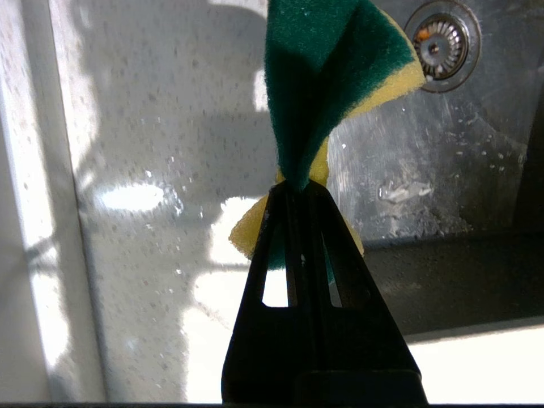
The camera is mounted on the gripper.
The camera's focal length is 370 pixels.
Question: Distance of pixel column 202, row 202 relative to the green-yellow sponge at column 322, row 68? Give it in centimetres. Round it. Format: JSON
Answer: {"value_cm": 17}

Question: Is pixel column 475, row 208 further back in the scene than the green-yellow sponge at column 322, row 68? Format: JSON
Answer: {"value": true}

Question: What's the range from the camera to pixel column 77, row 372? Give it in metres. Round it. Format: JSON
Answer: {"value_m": 0.22}

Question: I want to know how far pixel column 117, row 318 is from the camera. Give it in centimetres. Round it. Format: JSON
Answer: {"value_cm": 26}

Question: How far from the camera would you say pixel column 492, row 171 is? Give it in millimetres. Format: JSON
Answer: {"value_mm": 542}

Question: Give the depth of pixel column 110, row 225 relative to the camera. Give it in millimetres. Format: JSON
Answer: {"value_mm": 247}

